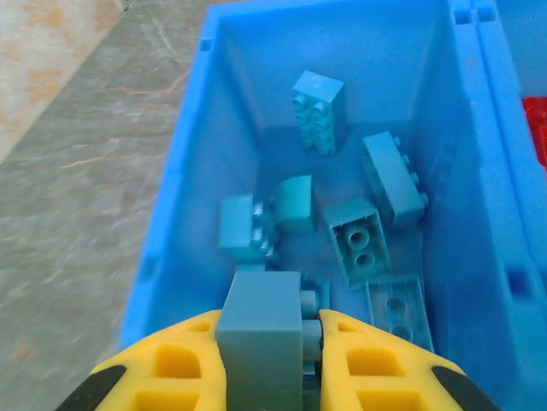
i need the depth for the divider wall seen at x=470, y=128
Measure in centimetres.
Roughly 14.6 cm.
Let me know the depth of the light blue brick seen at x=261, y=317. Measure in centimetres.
Roughly 7.4 cm.
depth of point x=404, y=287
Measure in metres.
Roughly 0.204 m.
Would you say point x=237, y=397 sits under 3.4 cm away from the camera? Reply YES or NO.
NO.
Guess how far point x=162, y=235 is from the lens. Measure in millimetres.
Roughly 148 mm.
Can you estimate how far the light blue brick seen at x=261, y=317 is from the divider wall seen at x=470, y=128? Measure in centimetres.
Roughly 12.8 cm.
